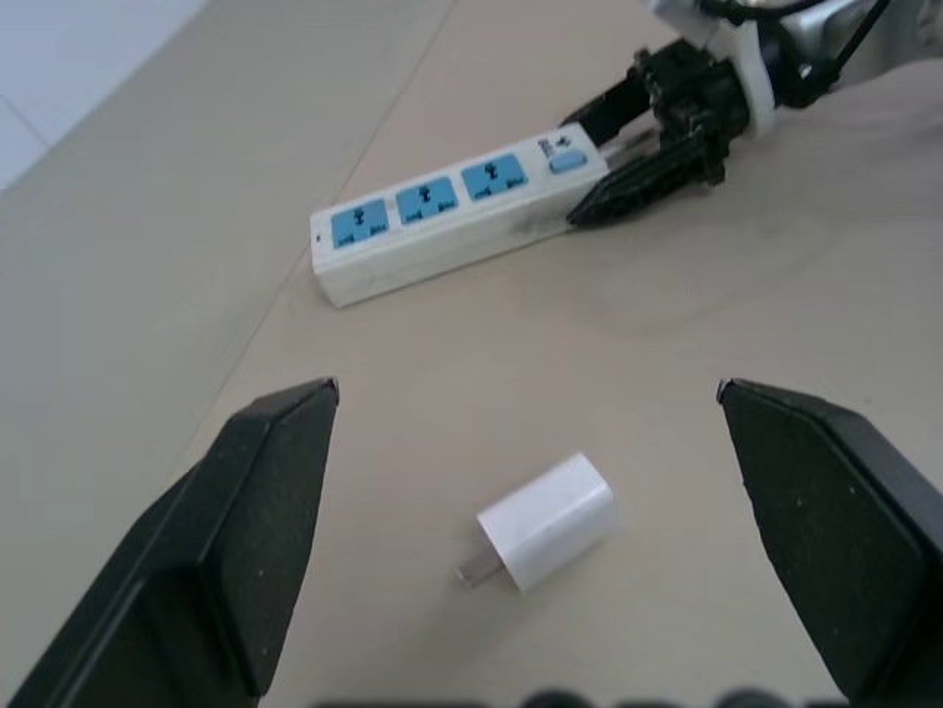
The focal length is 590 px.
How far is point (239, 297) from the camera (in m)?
0.381
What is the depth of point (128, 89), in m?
0.666
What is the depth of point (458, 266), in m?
0.344
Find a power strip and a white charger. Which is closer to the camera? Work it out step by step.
Power strip: at (489, 205), depth ~ 32.3 cm
White charger: at (557, 515), depth ~ 20.4 cm
Depths: 20.4 < 32.3
Answer: white charger
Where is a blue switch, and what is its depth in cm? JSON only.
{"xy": [568, 161], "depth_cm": 32.2}
